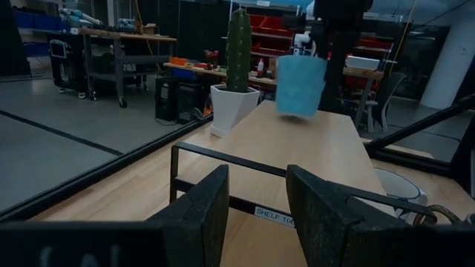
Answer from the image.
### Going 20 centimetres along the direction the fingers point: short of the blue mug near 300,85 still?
Yep.

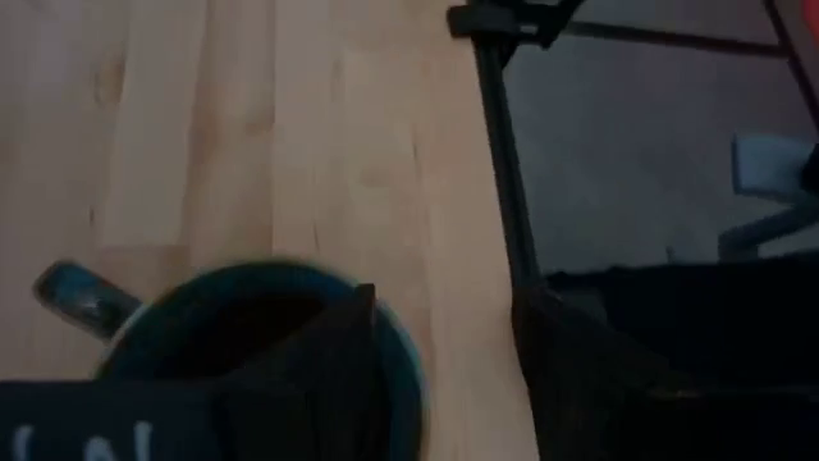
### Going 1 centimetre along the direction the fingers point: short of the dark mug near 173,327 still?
Yep.

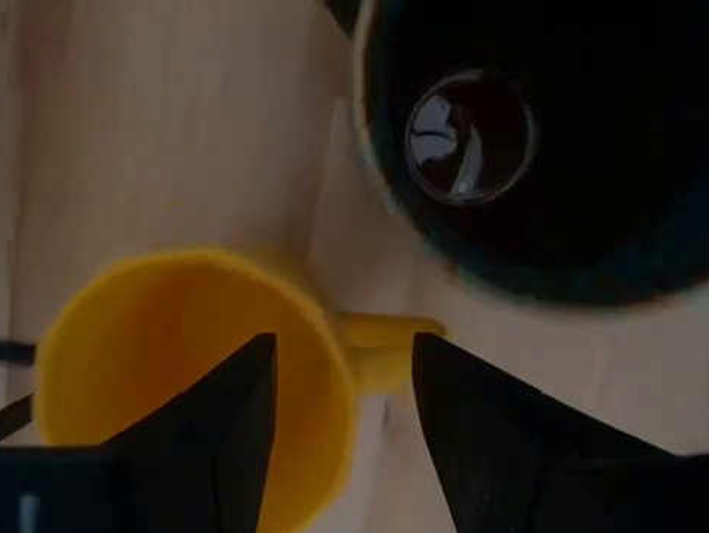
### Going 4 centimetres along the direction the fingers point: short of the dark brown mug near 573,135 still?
Yep.

